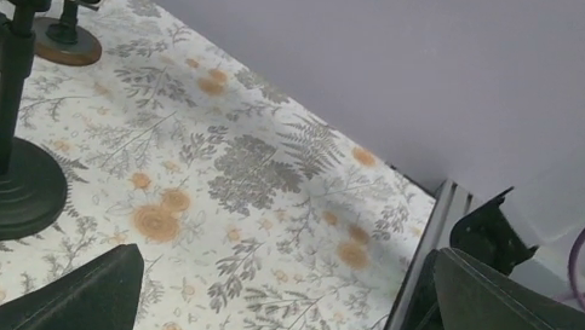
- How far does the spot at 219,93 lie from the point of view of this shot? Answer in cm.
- around 70.9 centimetres
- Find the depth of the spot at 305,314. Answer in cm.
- around 48.0 centimetres
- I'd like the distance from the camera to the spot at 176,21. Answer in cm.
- around 81.8 centimetres
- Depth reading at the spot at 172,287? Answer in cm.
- around 43.6 centimetres
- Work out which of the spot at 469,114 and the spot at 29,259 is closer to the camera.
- the spot at 29,259
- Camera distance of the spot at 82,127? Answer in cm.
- around 53.5 centimetres
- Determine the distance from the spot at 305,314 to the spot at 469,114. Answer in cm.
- around 45.0 centimetres
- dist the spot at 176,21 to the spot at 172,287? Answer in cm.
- around 50.9 centimetres
